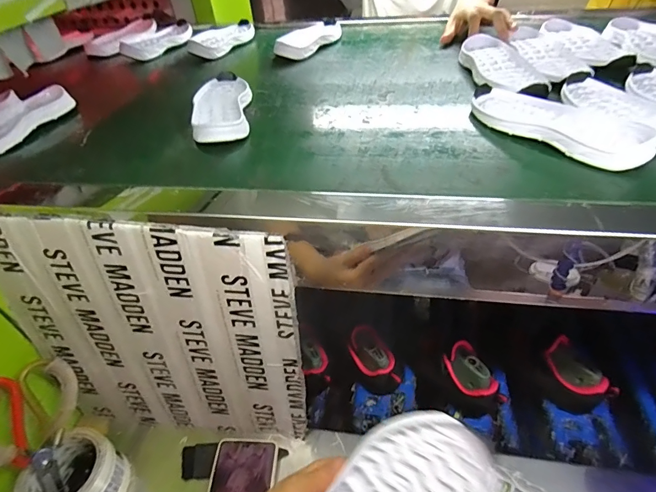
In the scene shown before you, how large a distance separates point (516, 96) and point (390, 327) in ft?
1.32

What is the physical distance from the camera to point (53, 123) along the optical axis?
0.54 meters

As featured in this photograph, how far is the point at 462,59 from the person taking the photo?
1.955 ft

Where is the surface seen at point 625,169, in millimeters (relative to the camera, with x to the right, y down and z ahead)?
(280, -72, 354)

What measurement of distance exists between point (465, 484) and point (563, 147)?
32.5cm

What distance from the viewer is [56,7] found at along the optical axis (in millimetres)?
489

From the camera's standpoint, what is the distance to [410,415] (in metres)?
0.28

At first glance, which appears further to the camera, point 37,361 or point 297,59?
point 297,59

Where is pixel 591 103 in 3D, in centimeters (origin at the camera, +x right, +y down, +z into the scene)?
(31.5, -17.0, 45.0)

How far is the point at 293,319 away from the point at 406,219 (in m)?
0.16

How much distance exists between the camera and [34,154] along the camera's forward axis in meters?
0.50

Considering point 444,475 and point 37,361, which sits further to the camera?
point 37,361

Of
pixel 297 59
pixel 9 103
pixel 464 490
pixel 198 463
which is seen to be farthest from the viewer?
pixel 297 59

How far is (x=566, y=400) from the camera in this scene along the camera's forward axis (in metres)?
0.55

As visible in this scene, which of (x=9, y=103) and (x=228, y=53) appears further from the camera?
(x=228, y=53)

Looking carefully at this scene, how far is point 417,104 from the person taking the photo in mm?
503

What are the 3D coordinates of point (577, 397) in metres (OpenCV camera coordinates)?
(0.362, 0.219, 0.546)

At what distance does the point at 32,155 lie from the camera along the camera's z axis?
0.49 meters

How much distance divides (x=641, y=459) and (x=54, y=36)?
102.4cm

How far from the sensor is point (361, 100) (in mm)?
525

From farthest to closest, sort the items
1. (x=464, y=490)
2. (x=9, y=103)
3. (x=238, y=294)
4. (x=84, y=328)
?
(x=9, y=103) → (x=84, y=328) → (x=238, y=294) → (x=464, y=490)

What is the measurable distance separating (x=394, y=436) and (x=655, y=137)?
358mm

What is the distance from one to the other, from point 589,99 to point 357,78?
0.32 metres
